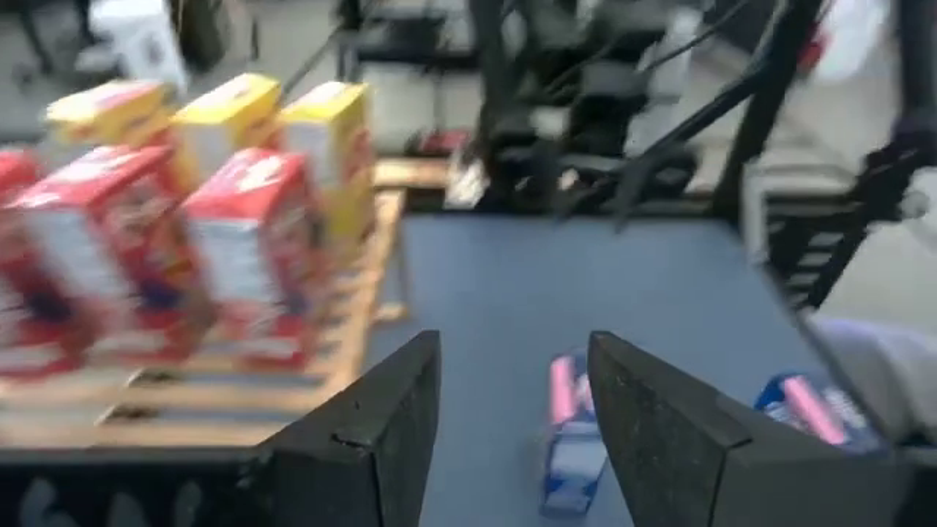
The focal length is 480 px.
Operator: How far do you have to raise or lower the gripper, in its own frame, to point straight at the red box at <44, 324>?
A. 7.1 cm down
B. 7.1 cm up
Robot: A.
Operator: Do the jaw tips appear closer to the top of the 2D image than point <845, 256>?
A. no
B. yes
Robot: A.
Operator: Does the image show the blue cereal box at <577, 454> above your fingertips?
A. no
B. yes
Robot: A.
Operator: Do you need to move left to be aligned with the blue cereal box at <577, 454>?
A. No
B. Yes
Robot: A.
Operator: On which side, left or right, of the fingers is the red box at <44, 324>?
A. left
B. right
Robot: A.
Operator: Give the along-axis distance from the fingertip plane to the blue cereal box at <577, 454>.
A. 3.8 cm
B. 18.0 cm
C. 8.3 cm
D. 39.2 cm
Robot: B.
